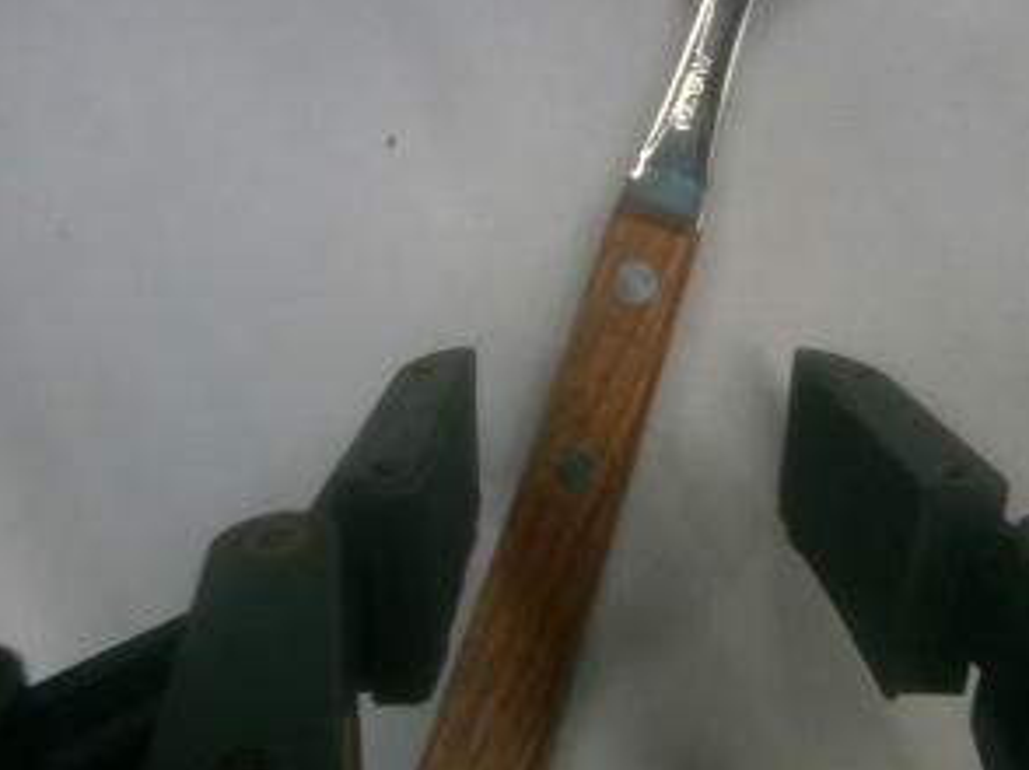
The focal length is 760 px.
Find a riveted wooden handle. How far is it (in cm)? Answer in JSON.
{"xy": [516, 659], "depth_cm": 10.2}
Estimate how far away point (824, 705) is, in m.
0.109
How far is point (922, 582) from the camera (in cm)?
6.8
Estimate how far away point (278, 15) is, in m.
0.126
